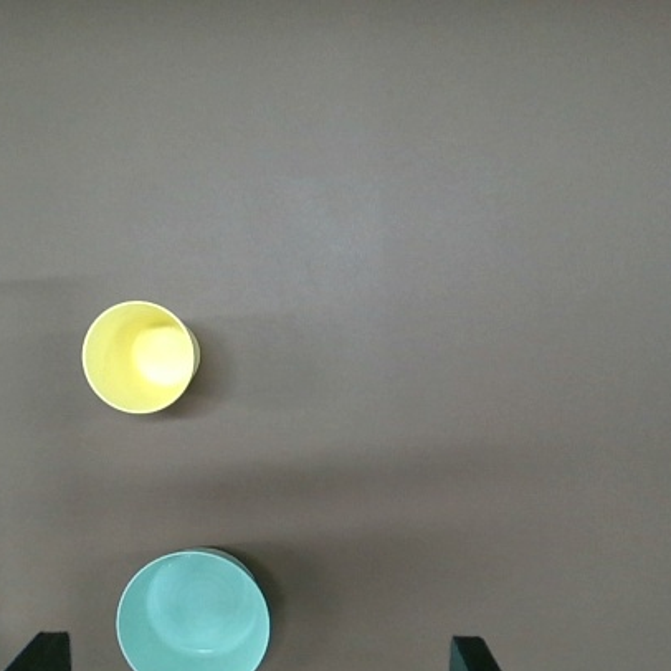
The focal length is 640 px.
If you swept your gaze across the photo from one side edge to the other, which edge, left or right, should you start from to reach the cup as late as possible?
right
Swinging the camera to the right, is the bowl at <194, 625> lost from view later or earlier than the middle of the current shot?
earlier
